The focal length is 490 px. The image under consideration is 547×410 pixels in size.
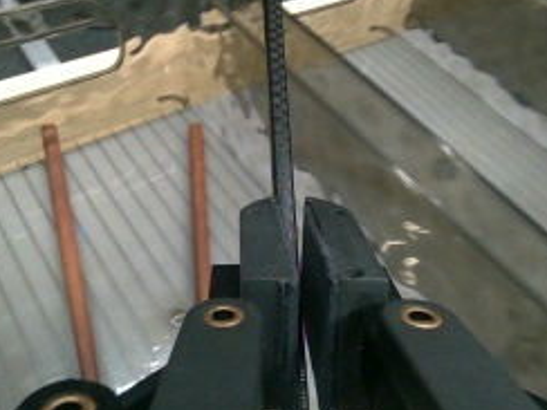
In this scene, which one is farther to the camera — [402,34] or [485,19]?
[402,34]

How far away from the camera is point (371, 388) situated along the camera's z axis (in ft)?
0.26

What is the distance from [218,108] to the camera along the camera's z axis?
26.0cm

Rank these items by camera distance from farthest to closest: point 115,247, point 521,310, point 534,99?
point 534,99 → point 115,247 → point 521,310

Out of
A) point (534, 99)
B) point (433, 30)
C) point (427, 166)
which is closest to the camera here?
point (427, 166)

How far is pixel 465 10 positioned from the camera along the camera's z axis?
32.5 cm

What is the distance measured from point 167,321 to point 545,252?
144 millimetres

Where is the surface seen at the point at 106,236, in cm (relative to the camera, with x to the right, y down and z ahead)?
(-7.8, 1.5, 22.2)

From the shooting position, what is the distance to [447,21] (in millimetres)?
342

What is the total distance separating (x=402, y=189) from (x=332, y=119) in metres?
0.04

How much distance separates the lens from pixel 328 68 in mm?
218

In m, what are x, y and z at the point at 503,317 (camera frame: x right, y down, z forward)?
(0.075, 0.037, 0.163)

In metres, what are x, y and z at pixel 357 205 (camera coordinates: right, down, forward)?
(0.034, 0.000, 0.200)

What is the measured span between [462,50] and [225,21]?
188 mm

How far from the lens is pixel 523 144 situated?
311 mm

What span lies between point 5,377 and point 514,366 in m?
0.18

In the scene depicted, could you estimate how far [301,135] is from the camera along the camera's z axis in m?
0.21

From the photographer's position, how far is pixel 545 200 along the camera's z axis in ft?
0.93

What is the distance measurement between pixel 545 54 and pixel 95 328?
0.29m

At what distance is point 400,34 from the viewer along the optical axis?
1.208ft

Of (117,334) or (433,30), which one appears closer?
(117,334)

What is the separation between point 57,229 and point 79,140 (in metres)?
0.06

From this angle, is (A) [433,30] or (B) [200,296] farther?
(A) [433,30]
